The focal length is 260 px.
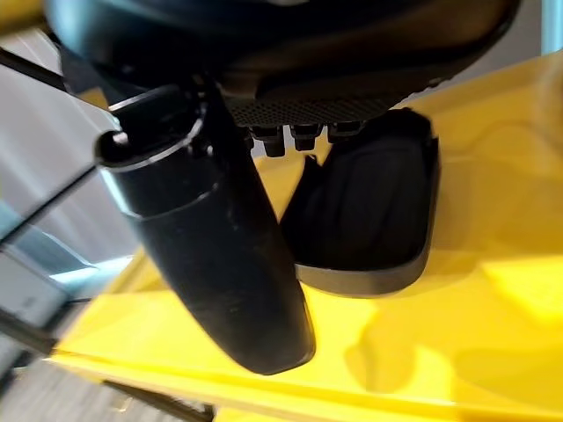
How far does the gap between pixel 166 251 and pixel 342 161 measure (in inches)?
12.85

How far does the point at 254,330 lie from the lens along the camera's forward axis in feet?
0.252

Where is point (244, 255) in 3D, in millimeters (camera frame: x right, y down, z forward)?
(-9, 9, 66)

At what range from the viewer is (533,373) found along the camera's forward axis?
0.141 meters

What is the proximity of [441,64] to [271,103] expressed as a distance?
0.114 feet

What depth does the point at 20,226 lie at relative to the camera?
44.0cm

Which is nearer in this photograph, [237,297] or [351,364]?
[237,297]

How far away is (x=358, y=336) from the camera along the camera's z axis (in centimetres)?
20.1

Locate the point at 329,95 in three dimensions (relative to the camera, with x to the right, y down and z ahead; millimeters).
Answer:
(11, -28, 61)

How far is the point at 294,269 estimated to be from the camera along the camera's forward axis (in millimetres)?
81

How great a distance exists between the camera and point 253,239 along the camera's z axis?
66 millimetres

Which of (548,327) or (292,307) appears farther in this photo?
(548,327)

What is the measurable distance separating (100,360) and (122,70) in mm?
413

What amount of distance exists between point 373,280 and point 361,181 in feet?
0.490

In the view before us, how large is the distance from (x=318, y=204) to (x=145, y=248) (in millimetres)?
270

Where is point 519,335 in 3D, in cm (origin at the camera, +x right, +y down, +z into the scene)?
(14.1, 6.9, 15.6)

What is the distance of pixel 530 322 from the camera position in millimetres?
158

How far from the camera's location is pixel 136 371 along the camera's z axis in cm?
29.7

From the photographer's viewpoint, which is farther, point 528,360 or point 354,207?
point 354,207

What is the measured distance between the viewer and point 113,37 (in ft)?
0.146

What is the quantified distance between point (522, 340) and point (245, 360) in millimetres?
169

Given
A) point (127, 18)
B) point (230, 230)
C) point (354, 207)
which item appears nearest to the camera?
point (127, 18)

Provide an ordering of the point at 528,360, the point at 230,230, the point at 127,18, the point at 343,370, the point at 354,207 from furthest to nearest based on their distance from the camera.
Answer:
the point at 354,207, the point at 343,370, the point at 528,360, the point at 230,230, the point at 127,18
